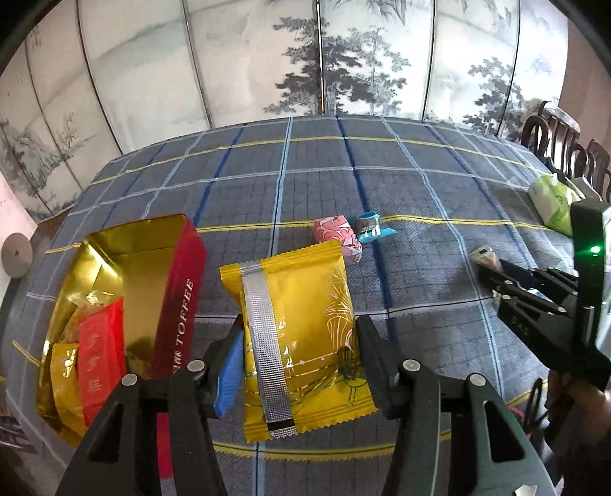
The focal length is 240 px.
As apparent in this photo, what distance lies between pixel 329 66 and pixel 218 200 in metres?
0.78

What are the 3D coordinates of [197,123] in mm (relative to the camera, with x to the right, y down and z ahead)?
(-477, -560, 870)

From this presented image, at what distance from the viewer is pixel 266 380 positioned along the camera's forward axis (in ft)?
0.30

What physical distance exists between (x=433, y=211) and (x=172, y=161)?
460mm

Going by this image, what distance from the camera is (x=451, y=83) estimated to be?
73.8cm

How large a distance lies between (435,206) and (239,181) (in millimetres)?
267

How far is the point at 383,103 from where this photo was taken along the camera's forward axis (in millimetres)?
846

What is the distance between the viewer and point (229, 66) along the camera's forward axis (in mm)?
694

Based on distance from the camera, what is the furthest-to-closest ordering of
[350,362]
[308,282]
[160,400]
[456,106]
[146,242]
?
[456,106] → [146,242] → [308,282] → [350,362] → [160,400]

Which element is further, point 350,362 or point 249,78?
point 249,78

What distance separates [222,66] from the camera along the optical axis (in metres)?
0.69

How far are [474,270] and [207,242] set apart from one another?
0.958ft

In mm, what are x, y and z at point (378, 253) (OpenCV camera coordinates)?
(71, 5, 224)

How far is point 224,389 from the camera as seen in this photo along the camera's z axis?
0.07m

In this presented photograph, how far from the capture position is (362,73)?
73.4 cm

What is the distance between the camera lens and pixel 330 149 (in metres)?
0.36

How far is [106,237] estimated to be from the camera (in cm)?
21.5

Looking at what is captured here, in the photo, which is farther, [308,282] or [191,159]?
[191,159]

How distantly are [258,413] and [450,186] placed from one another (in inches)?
13.88

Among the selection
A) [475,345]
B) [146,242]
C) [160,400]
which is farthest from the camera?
[146,242]

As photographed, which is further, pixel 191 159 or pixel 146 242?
pixel 191 159

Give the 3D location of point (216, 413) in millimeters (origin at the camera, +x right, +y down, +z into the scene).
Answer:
(-28, 52, 58)

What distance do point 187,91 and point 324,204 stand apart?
0.92 metres
